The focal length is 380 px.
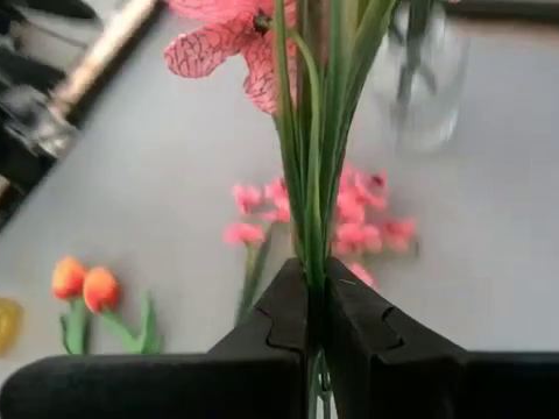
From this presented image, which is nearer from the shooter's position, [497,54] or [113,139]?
[497,54]

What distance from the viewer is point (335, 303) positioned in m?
0.078

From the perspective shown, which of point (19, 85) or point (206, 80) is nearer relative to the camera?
point (19, 85)

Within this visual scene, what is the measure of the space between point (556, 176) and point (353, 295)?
27.9 cm

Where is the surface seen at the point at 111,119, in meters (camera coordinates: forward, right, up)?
(0.574, -0.260, 0.139)

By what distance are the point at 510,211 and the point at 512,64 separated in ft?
0.484

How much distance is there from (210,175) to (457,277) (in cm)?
27.4

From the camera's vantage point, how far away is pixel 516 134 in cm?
30.5

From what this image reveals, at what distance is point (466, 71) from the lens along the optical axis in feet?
1.154

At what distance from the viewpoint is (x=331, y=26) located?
87 millimetres

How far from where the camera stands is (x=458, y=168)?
31.3 cm

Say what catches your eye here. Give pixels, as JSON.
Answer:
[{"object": "bloom", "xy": [236, 28]}]

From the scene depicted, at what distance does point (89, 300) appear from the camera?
1.254 ft

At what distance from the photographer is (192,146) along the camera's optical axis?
0.463m

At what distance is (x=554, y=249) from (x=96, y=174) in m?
0.527

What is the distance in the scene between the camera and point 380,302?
7.6 cm

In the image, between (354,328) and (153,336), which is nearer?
(354,328)

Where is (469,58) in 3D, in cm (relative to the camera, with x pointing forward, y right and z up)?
(35.8, 18.1, 14.4)
